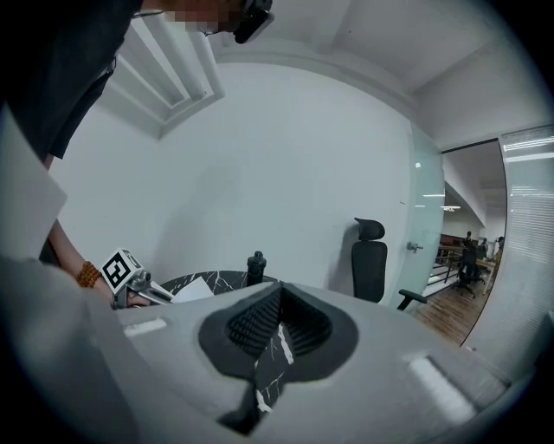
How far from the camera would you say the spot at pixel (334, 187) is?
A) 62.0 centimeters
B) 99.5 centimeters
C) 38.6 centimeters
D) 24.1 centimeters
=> B)
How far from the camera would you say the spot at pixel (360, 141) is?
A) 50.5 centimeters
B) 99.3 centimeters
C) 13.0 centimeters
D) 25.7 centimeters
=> B)
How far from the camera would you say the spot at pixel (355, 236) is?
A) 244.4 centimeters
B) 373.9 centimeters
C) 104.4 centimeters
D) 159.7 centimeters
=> C)
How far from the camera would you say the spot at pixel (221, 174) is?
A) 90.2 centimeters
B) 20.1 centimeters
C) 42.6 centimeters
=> A)
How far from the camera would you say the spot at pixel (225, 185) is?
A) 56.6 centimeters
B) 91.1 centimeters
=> B)
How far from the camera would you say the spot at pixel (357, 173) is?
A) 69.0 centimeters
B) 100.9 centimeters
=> B)
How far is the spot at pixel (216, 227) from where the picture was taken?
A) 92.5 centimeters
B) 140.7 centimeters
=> A)
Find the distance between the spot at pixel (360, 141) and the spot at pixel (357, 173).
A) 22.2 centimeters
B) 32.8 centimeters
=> B)
